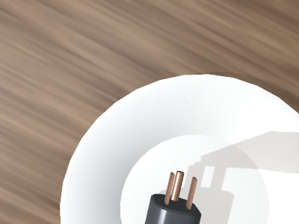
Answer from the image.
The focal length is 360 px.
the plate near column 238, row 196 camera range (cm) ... 22.8
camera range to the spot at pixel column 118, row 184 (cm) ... 21.9
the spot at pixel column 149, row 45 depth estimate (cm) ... 22.4
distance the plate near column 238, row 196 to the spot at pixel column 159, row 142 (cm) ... 6.0
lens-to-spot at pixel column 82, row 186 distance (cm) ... 21.0
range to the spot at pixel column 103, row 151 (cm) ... 21.2
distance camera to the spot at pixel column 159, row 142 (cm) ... 22.2
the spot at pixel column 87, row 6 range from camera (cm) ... 22.0
